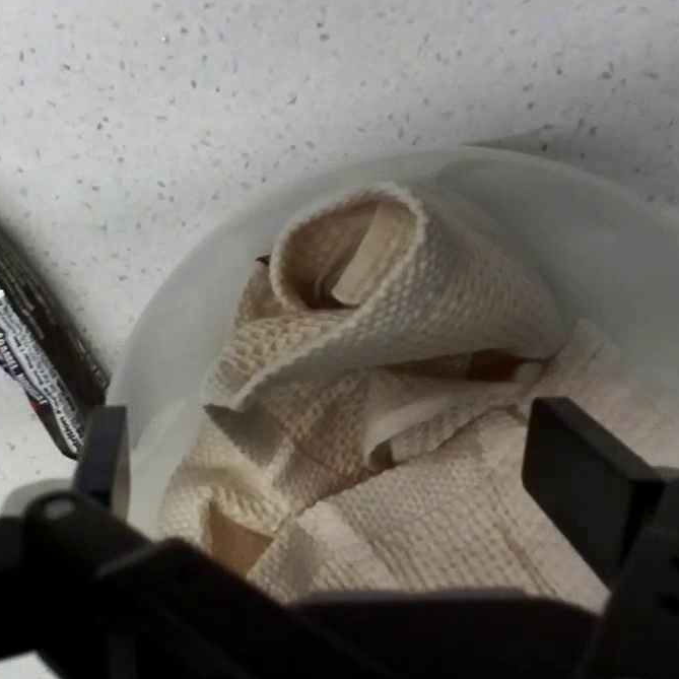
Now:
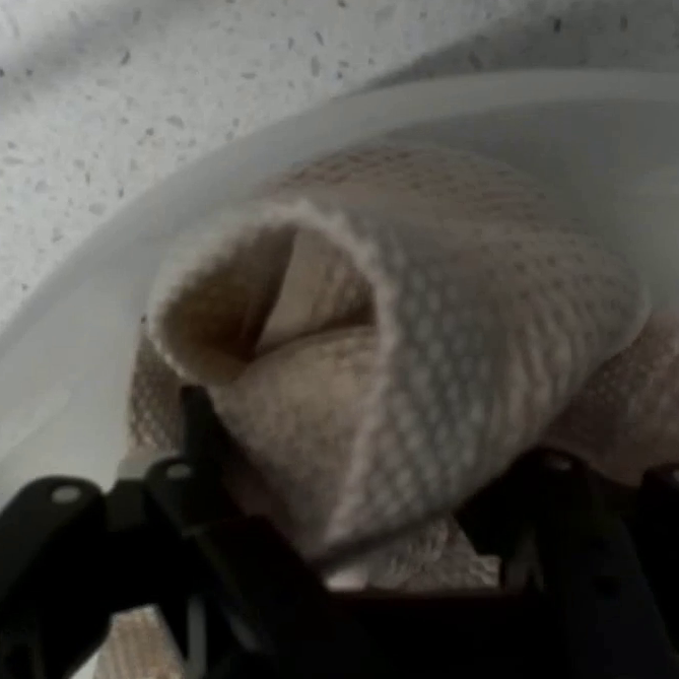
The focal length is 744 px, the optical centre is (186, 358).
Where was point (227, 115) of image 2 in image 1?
[342, 148]
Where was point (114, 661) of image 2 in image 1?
[187, 465]
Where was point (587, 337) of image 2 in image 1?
[518, 301]
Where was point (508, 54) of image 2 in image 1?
[513, 156]
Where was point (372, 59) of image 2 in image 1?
[435, 138]
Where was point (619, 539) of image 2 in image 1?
on the gripper
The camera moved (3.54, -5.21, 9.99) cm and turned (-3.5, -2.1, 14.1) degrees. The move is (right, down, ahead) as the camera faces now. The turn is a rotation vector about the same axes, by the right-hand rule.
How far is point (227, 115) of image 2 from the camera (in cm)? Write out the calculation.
Match in image 1: (342, 148)
Lens distortion: small
Without the rotation = (342, 148) rotated by (3.5, 2.1, -14.1) degrees = (311, 60)
Parallax in x = 311 − 227 = 84 px
Pixels from centre = 311 − 186 = 125 px
Depth = (focal length × move right − pixels from centre × move ahead) / parallax = (744 × 3.54 − 125 × 9.99) / 84 = (2633.76 − 1248.75) / 84 = 1385.01 / 84 = 16.5 cm
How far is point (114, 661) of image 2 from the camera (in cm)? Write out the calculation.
Match in image 1: (187, 465)
Lens distortion: small
Without the rotation = (187, 465) rotated by (3.5, 2.1, -14.1) degrees = (234, 413)
Parallax in y = 413 − 661 = -248 px
Pixels from centre = 413 − 358 = 55 px
Depth = (focal length × move down − pixels from centre × move ahead) / parallax = (744 × (-5.21) − 55 × 9.99) / (-248) = (-3876.24 − 549.45) / (-248) = -4425.69 / (-248) = 17.8 cm
